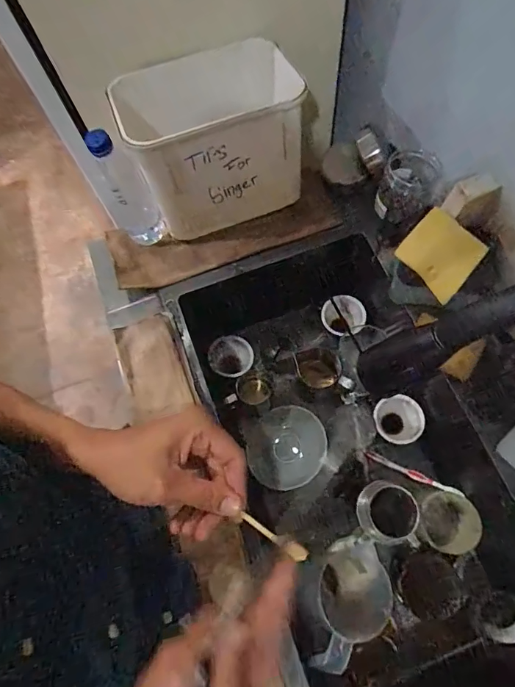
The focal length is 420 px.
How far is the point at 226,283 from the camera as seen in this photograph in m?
0.732

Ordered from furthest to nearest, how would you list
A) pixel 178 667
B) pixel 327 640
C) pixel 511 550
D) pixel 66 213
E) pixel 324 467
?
pixel 66 213
pixel 324 467
pixel 511 550
pixel 327 640
pixel 178 667

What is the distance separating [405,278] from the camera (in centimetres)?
64.6

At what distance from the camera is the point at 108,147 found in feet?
1.893

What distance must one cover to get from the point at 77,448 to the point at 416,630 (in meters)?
0.605

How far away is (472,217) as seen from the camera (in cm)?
59.6

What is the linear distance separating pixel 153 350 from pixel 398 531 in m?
0.469

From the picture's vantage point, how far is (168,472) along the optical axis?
327 millimetres

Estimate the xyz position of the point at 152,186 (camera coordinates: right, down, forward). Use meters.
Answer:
(-0.163, -0.244, 0.647)

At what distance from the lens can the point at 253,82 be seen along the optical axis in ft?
2.219

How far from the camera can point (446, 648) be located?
629 mm

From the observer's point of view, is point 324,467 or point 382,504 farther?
point 324,467

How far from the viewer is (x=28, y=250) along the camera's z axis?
6.089 ft

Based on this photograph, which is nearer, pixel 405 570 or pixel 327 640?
pixel 327 640

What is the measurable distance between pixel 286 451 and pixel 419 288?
0.392 meters

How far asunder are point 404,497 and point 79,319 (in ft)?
4.701

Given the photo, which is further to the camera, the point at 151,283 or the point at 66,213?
the point at 66,213

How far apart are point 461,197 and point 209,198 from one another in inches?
14.84

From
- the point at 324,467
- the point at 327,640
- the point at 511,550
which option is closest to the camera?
the point at 327,640

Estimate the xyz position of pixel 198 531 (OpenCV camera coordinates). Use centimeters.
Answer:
(-4.4, 14.2, 32.6)

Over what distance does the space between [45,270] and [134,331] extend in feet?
4.240

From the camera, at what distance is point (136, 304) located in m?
0.704

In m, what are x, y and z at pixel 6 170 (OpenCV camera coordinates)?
(-1.125, -0.777, 1.893)
